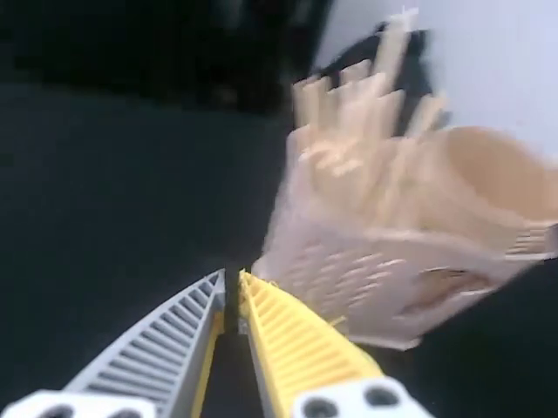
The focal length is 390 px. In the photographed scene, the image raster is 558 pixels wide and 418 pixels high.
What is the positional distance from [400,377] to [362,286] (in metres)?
0.106

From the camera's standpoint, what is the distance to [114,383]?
7.9 centimetres

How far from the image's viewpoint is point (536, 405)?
34.2 cm

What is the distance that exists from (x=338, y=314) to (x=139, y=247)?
187 mm

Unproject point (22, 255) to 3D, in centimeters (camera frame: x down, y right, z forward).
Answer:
(4.0, -21.6, 33.3)

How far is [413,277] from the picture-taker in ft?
0.892

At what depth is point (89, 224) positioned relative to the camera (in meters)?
0.366

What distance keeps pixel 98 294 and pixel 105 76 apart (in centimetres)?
60.7

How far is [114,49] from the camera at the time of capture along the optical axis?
74.7 centimetres

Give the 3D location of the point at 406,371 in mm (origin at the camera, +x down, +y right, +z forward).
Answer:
(139, 109, 336)

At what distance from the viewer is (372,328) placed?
336 millimetres

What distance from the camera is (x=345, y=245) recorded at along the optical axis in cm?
24.8

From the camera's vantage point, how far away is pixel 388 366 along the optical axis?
0.336 m

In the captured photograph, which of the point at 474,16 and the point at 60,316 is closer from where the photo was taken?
the point at 60,316

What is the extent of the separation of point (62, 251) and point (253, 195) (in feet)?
0.621

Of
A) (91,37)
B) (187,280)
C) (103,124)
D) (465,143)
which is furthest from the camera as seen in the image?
(91,37)

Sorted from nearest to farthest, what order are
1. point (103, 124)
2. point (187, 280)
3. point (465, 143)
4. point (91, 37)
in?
point (465, 143)
point (187, 280)
point (103, 124)
point (91, 37)

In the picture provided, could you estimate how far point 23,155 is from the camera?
0.404m

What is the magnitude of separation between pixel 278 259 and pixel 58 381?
0.177 metres

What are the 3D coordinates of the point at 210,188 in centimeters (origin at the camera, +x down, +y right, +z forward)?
(-2.2, -7.4, 42.5)

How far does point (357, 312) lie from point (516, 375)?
0.172 meters

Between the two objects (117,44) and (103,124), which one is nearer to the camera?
(103,124)
